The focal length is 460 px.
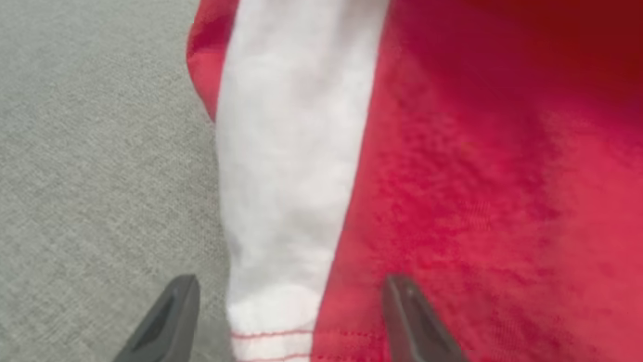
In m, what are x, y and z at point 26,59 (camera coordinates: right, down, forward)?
(-0.131, -0.054, 0.202)

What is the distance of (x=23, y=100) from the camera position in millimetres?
175

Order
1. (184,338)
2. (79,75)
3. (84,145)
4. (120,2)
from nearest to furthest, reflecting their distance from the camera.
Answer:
(184,338) < (84,145) < (79,75) < (120,2)

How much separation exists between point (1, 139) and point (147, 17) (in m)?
0.116

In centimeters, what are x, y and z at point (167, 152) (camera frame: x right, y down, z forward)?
(-5.1, -0.9, 15.2)

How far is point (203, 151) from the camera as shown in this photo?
15.3 centimetres

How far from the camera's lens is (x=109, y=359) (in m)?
0.095

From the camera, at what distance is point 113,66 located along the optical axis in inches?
7.82

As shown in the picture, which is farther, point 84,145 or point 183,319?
point 84,145

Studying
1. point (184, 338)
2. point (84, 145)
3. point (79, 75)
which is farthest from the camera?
point (79, 75)

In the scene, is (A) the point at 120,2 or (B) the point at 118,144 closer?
(B) the point at 118,144

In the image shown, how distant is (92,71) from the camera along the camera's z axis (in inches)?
7.68

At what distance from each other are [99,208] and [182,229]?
1.08 inches

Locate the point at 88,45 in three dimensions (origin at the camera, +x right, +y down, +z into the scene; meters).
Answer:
(-0.108, -0.063, 0.215)

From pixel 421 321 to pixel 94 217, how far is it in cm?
9.6

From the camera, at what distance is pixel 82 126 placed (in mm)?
162

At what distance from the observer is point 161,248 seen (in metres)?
0.120

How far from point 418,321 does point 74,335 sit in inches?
3.08

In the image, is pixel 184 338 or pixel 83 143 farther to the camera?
pixel 83 143

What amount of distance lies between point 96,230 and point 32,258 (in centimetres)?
1.8

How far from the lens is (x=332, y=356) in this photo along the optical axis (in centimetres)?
9.3

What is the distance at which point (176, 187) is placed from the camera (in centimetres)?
13.9
